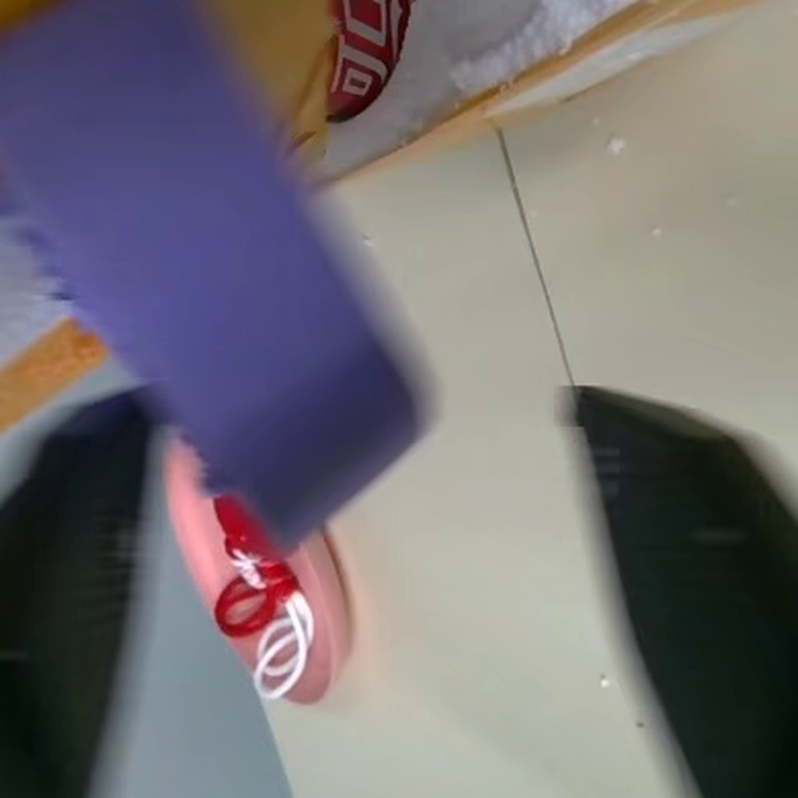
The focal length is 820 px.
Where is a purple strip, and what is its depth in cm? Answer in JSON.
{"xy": [177, 243], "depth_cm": 7.0}
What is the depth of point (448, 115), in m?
0.159
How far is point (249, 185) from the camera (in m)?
0.071
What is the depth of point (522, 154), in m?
0.270
